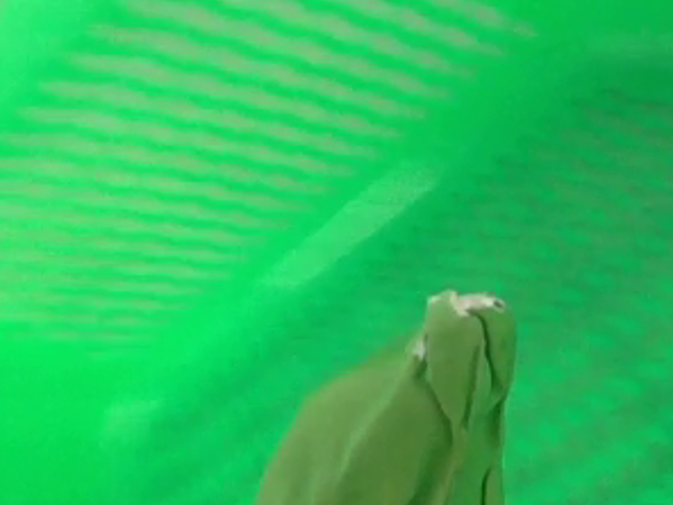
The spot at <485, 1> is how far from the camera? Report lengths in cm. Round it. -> 18 centimetres
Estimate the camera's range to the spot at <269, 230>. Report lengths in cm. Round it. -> 22 centimetres
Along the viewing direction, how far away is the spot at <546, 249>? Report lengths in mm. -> 203 millimetres
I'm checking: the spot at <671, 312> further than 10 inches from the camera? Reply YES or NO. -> NO
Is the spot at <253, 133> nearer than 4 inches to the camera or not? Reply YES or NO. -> NO
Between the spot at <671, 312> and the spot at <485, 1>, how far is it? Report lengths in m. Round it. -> 0.07 metres
